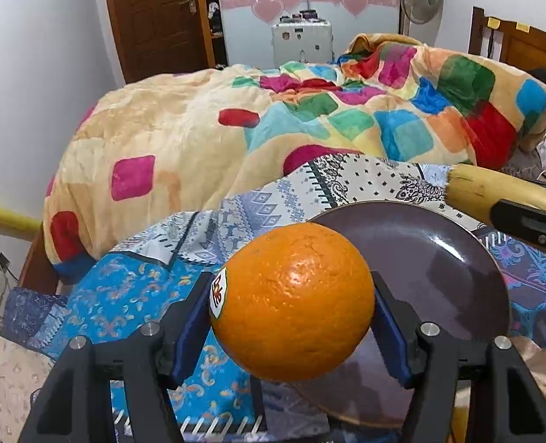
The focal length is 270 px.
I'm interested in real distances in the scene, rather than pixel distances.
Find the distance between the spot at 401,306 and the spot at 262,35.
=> Roughly 1.965 m.
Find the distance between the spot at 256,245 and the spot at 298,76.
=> Roughly 0.867 m.
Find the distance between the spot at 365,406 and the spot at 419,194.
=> Roughly 0.262 m.
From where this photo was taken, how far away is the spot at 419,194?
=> Roughly 0.299 m.
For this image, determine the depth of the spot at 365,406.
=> Roughly 0.125 m.
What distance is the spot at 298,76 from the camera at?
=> Roughly 0.803 m.
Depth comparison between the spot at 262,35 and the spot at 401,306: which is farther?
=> The spot at 262,35.
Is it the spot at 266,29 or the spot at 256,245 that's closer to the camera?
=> The spot at 256,245.
